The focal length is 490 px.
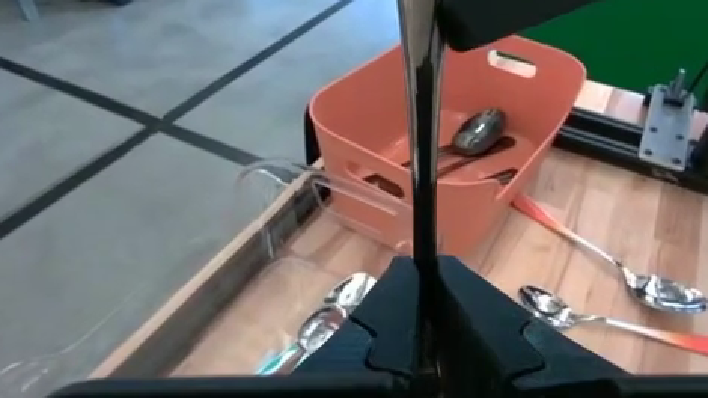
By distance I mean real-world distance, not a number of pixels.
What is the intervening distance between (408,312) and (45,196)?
1.969 metres

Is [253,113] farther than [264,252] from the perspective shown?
Yes

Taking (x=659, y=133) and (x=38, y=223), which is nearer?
(x=659, y=133)

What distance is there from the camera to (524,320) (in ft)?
0.240

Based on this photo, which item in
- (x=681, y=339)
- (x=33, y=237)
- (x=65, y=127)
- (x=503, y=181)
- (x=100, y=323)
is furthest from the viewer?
(x=65, y=127)

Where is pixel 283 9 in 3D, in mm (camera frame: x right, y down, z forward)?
(-412, -1123, 2910)

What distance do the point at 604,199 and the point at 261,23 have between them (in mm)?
2582

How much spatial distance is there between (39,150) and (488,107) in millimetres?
1910

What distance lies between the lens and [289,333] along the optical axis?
0.397 meters

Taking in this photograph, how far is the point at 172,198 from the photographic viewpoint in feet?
5.639

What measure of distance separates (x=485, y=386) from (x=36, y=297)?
65.14 inches

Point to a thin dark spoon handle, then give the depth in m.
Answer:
(419, 98), 0.097 m

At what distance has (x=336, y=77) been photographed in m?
2.330

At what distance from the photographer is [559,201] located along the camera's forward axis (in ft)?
1.681

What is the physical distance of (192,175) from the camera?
1.805 m

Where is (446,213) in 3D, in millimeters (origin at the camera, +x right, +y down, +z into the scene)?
(74, 11, 384)

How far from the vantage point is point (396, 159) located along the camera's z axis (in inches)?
22.12

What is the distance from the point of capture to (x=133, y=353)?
371 millimetres

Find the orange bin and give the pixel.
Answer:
(445, 145)
